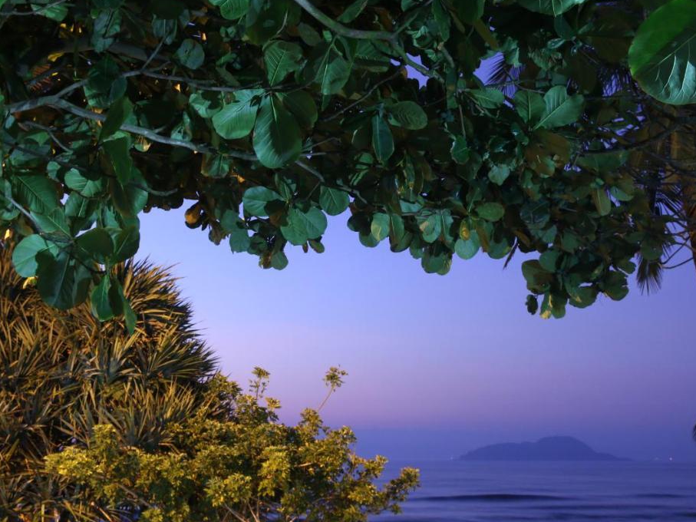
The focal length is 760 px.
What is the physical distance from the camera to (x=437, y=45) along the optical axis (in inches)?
34.2

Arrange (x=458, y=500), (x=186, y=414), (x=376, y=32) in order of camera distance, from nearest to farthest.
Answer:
(x=376, y=32)
(x=186, y=414)
(x=458, y=500)

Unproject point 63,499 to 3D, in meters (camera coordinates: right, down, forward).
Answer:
(-2.12, 1.77, 5.64)

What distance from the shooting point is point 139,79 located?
134 cm

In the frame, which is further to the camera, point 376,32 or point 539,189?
point 539,189

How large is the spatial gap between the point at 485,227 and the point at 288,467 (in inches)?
146

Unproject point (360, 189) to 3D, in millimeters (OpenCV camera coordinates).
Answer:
(18, -104, 1105)

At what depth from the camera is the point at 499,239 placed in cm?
128

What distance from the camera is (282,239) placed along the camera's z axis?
1294mm

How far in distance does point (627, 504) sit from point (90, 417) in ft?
63.1

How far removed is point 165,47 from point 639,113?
1.19 m

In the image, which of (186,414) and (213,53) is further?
(186,414)

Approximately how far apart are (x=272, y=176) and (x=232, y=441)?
4609 millimetres

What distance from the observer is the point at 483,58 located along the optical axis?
0.93 m

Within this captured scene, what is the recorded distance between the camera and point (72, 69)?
3.90ft

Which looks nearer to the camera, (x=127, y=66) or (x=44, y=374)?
(x=127, y=66)

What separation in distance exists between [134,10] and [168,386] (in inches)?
224

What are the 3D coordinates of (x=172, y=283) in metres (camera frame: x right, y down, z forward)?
(-1.62, 0.21, 7.03)

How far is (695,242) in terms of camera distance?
22.2ft

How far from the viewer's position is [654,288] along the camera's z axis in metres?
8.30

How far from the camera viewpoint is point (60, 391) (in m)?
6.05

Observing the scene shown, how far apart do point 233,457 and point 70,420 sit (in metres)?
1.78

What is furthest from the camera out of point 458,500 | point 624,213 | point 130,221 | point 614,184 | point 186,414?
point 458,500
